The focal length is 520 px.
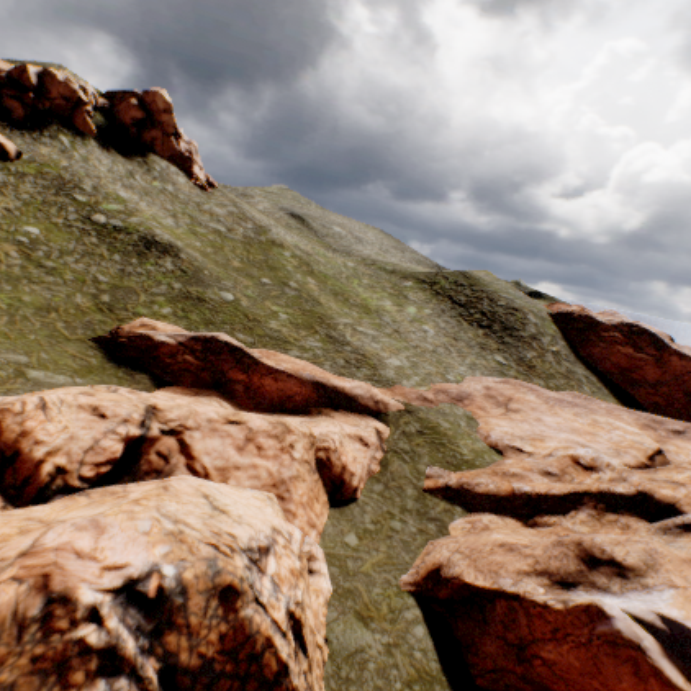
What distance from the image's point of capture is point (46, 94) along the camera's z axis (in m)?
50.5

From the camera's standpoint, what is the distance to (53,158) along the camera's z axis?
46.6 m

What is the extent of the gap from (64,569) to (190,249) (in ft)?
117

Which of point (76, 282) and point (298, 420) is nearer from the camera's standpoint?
point (298, 420)

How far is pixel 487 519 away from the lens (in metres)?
27.3

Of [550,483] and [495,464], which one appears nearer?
[550,483]

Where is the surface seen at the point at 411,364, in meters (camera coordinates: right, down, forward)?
(5.28, 1.56, 41.93)

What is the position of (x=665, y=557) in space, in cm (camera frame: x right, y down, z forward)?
(1269, 844, 2098)

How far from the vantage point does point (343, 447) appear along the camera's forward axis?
89.6 ft

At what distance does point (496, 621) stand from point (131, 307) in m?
28.4

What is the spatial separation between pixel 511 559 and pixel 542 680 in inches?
170

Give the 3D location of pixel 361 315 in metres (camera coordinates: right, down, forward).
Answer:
(1.40, -2.69, 47.73)

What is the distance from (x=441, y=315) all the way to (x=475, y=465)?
26884 millimetres

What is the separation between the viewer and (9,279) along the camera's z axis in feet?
105

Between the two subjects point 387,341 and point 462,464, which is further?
point 387,341

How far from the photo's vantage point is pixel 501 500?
28.2 meters

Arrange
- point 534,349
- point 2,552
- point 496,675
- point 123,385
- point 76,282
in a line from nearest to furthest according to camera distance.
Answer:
point 2,552 < point 496,675 < point 123,385 < point 76,282 < point 534,349

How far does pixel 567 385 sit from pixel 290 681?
44.1m

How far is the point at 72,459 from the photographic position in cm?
1962

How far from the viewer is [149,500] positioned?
631 inches

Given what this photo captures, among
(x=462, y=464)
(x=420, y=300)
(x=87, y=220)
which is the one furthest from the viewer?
(x=420, y=300)

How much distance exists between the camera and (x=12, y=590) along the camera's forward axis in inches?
473

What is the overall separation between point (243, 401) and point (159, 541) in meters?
16.0
